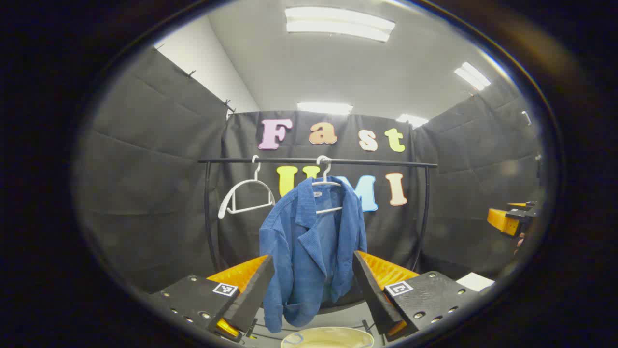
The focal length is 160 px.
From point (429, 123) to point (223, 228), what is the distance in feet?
6.99

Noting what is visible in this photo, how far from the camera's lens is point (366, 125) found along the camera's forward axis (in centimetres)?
141.9

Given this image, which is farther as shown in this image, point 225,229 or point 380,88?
point 380,88

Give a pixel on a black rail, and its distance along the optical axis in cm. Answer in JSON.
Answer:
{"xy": [367, 162], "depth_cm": 51.5}

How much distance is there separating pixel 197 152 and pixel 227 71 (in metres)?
1.87

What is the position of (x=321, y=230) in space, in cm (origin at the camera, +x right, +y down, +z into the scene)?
(4.2, 21.6, 51.2)

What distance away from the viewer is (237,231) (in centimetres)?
102.9

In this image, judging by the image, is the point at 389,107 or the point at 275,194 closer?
the point at 275,194

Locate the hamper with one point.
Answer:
(328, 336)

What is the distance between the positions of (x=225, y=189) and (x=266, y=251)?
0.99m

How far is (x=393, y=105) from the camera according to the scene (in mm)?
2836

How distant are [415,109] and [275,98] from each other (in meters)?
3.38

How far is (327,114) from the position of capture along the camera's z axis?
1.44m

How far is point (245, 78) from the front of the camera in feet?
7.20

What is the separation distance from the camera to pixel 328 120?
1.43 meters

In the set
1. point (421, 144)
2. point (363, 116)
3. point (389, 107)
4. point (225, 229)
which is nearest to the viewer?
point (225, 229)

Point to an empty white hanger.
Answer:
(246, 195)

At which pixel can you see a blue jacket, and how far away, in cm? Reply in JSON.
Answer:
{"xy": [309, 241], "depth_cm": 38.0}

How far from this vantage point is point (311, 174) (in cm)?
128.1

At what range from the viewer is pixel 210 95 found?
3.393ft

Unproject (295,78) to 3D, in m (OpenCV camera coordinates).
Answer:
(-0.261, -2.077, 2.312)
